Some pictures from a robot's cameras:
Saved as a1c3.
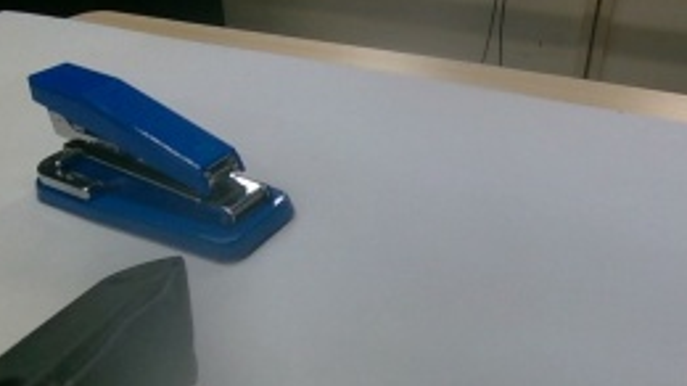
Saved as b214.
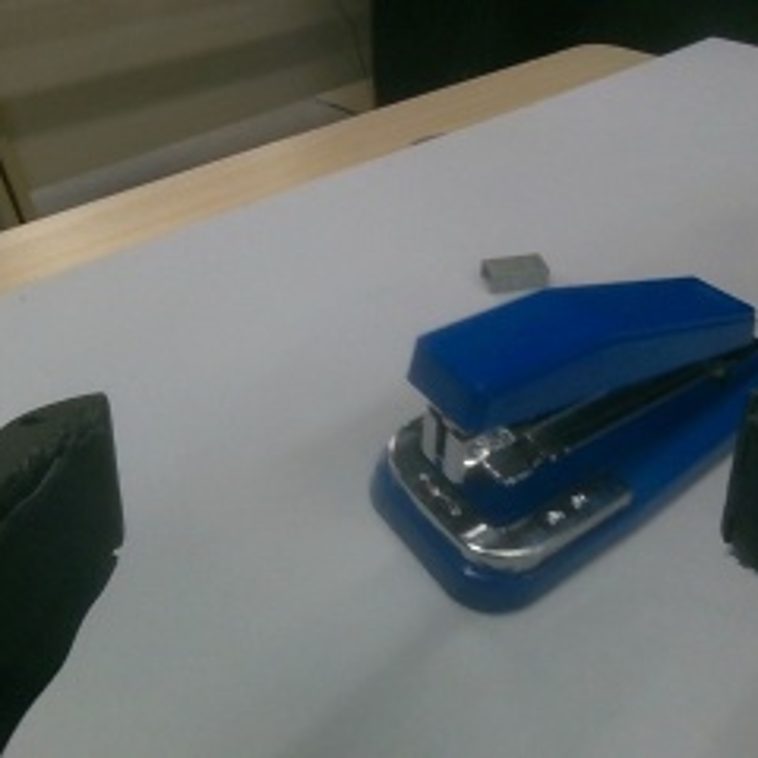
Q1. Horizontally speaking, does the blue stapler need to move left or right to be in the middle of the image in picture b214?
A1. Left

